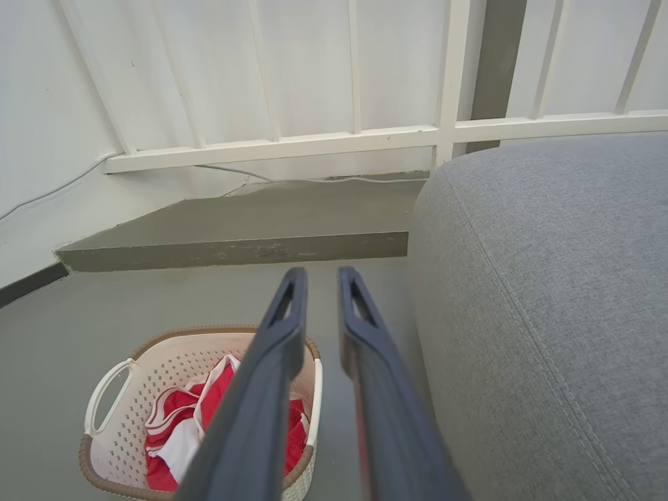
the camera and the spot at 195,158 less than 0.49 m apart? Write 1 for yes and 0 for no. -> 0
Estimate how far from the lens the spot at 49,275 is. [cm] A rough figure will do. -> Maybe 85 cm.
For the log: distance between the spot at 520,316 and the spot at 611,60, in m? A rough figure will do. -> Looks like 0.85 m.
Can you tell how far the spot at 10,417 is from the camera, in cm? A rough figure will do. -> The spot at 10,417 sits about 55 cm away.
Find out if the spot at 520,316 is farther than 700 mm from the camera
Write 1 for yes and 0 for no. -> 0
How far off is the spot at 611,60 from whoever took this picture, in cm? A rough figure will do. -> The spot at 611,60 sits about 78 cm away.
